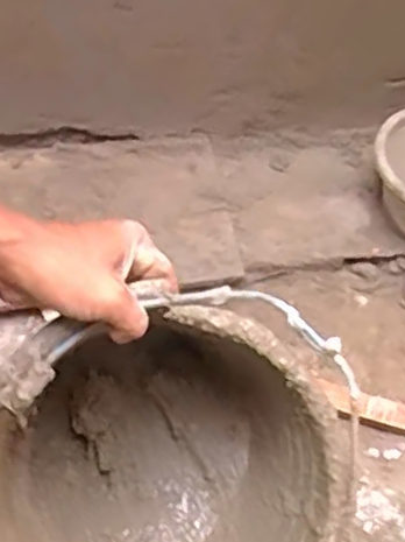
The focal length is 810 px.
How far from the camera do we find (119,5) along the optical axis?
135.1 centimetres

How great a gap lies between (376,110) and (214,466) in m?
1.03

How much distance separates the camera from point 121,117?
150.5cm

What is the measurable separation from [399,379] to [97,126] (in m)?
0.72

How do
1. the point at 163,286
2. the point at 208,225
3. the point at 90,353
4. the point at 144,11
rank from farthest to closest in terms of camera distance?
the point at 208,225
the point at 144,11
the point at 90,353
the point at 163,286

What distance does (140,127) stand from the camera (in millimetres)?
1518

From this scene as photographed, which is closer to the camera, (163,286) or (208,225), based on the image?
(163,286)

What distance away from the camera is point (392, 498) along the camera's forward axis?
51.03 inches

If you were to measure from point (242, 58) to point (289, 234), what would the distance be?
1.071ft

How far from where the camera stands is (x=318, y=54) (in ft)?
4.88

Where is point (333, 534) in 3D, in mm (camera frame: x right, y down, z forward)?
(95, 191, 584)

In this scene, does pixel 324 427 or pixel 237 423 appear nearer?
pixel 324 427

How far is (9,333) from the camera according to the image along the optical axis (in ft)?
4.67

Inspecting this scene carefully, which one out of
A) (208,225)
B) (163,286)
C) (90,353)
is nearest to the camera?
(163,286)

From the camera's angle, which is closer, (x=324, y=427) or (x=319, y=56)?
(x=324, y=427)

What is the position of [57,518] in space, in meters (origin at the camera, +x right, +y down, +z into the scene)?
(-0.127, 0.216, 0.694)

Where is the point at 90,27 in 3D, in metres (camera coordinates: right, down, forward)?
(-0.192, -0.414, 1.379)

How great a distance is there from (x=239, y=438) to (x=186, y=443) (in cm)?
4.9

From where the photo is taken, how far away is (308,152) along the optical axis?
1.58 m

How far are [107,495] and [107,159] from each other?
907 millimetres

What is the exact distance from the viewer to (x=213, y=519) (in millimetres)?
721

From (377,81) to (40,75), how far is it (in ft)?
2.04

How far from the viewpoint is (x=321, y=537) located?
0.59 m
